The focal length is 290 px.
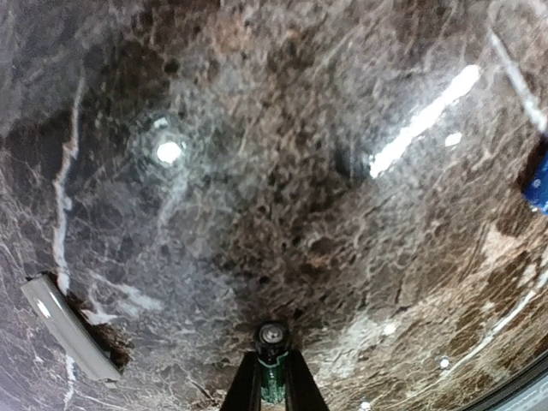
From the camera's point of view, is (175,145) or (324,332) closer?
(175,145)

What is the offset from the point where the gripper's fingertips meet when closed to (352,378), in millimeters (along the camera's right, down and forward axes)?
(33, 17, 12)

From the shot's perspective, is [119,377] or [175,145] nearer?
[175,145]

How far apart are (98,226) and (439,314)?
0.115m

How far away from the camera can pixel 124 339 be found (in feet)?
0.332

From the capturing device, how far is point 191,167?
0.217ft

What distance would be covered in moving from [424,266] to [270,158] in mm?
54

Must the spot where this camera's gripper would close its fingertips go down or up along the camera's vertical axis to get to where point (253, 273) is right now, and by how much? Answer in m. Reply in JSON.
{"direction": "up", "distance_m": 0.036}

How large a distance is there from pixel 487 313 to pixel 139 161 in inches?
5.09

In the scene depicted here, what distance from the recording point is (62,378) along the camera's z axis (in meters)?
0.135

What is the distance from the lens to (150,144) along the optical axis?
0.064 m

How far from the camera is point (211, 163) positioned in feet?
0.216

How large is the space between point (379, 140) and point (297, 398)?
6.5 centimetres

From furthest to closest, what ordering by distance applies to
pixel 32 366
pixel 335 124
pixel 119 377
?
pixel 32 366 → pixel 119 377 → pixel 335 124

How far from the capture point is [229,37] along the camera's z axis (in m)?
0.053

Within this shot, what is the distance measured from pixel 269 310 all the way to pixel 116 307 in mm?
55

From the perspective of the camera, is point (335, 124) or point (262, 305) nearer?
point (335, 124)

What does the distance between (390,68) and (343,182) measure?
28 millimetres

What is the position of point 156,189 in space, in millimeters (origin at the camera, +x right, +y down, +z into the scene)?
(-27, -4, 69)

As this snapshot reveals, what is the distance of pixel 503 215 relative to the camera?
6.7 cm

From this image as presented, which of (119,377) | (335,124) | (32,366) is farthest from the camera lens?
(32,366)

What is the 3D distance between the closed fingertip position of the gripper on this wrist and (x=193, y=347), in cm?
3.0

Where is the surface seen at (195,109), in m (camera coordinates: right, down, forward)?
(-0.015, -0.021, 0.060)

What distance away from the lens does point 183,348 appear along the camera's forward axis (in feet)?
0.327

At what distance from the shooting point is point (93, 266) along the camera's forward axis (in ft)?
0.274

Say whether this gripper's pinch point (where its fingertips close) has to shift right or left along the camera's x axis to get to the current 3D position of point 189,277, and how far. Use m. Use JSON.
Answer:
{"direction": "left", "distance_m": 0.025}

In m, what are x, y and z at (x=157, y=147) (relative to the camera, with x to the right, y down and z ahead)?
(-0.025, -0.014, 0.064)
